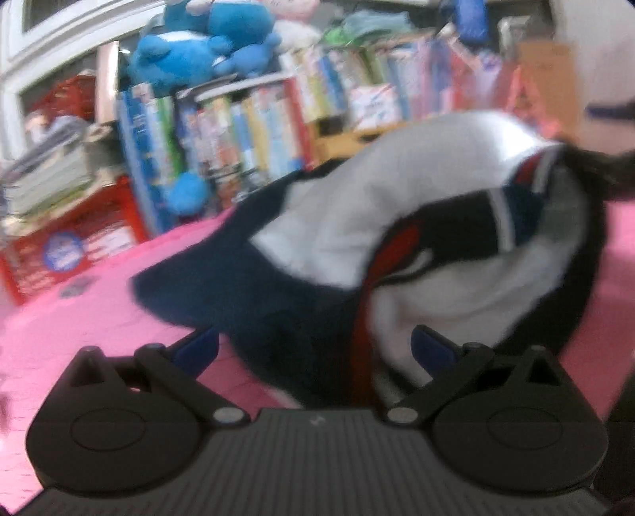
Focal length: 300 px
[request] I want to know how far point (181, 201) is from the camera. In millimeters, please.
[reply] ~460 mm.
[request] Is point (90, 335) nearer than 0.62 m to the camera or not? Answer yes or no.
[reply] Yes.
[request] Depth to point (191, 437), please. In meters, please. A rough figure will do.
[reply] ~0.05 m.
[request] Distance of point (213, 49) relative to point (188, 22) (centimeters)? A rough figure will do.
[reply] ~8 cm.
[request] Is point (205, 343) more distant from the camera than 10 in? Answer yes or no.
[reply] No.
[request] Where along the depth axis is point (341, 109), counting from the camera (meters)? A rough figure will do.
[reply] ~0.60 m.
